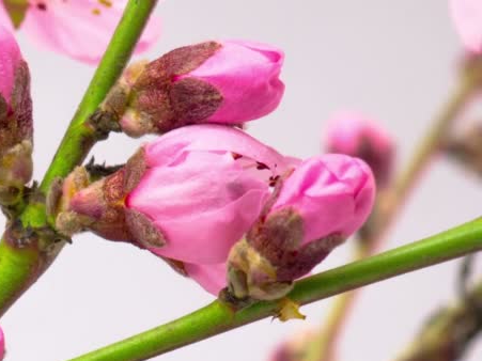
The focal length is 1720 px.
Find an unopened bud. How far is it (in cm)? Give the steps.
Position in the image: (185, 195)
Edges: (59, 217), (296, 161)
Apparent span = sqrt((296 - 59)**2 + (217 - 161)**2) = 244 px
True span ~ 1.6 cm
Depth = focal length * true span / apparent span = 1720 * 1.6 / 244 = 11.3 cm
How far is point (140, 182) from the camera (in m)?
0.114
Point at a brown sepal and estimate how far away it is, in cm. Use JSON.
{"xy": [289, 245], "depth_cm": 10.8}
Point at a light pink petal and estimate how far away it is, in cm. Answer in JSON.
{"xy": [215, 143], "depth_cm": 11.2}
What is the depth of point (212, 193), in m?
0.110
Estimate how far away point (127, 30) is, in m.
0.119
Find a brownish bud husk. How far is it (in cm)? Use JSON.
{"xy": [170, 93], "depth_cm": 11.7}
